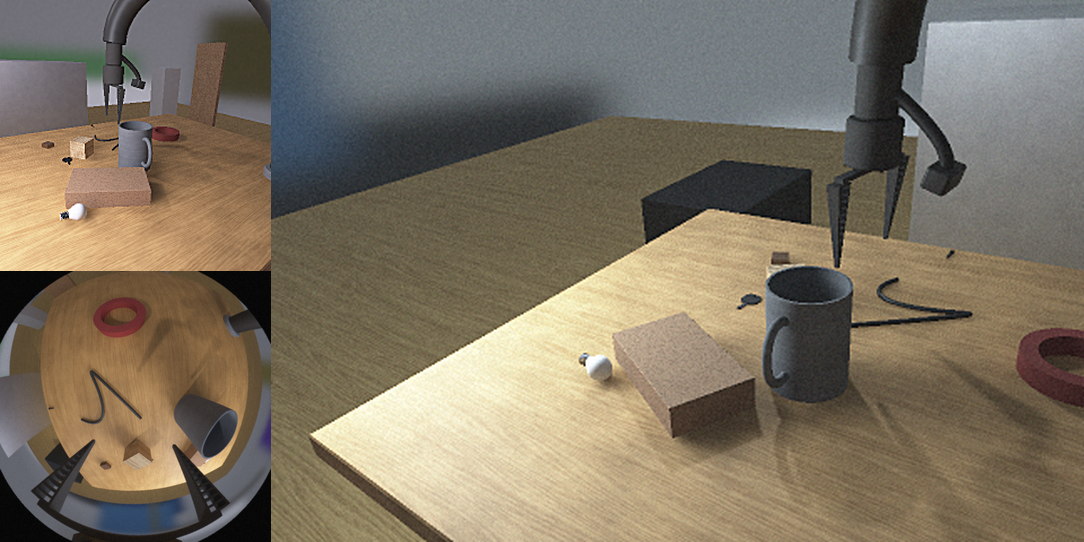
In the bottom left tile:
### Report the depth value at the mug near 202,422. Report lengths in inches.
4.1in, roughly.

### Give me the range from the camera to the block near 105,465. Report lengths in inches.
It's about 9.5in away.

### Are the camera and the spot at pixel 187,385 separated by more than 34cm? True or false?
False

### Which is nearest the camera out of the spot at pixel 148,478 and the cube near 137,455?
The cube near 137,455 is nearer.

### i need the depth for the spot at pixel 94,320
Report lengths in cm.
That's 11.9cm.

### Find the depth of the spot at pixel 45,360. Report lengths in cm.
I'd say 15.7cm.

